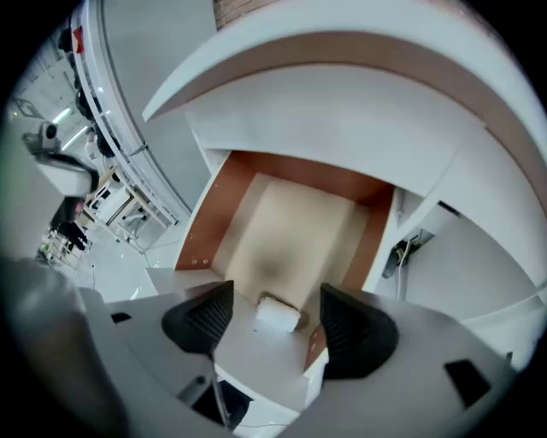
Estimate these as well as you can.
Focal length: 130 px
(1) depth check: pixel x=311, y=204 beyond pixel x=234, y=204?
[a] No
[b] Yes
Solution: a
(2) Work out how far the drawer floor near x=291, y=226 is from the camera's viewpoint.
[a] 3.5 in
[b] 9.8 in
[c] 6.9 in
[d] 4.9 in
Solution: b
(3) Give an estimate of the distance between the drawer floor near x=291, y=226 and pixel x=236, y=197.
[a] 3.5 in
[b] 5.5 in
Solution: b
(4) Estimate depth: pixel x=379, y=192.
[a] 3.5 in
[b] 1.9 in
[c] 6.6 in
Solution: c
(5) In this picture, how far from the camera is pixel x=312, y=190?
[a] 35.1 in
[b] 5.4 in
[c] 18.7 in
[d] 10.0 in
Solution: d
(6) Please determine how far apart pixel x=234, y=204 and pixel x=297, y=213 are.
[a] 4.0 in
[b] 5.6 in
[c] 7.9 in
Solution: b
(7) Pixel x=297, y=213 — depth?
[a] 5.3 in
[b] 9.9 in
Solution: b
